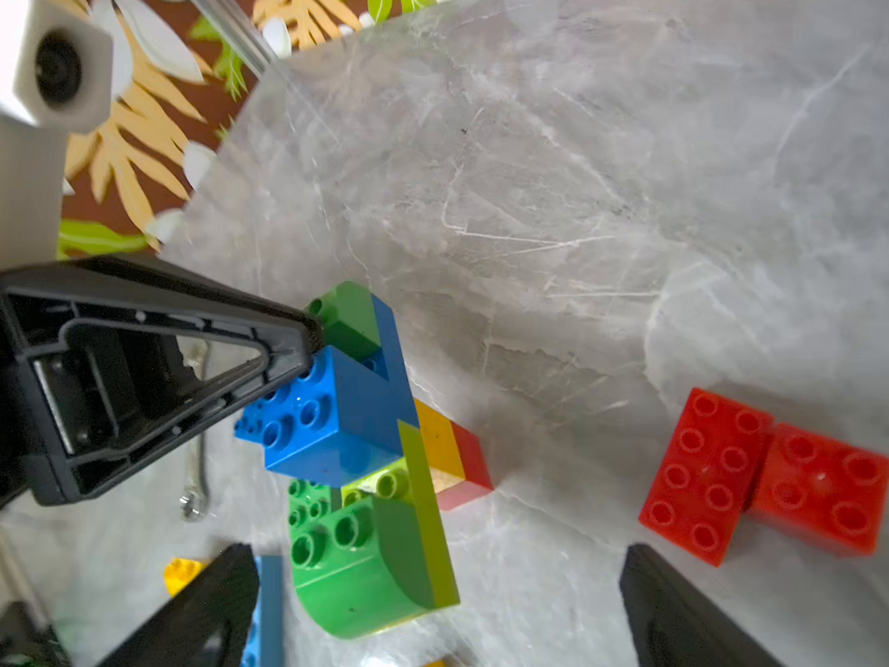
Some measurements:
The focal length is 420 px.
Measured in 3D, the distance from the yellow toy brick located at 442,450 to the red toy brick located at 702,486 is 0.113 meters.
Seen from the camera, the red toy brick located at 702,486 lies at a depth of 0.176 meters.
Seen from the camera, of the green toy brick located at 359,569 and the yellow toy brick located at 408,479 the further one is the yellow toy brick.
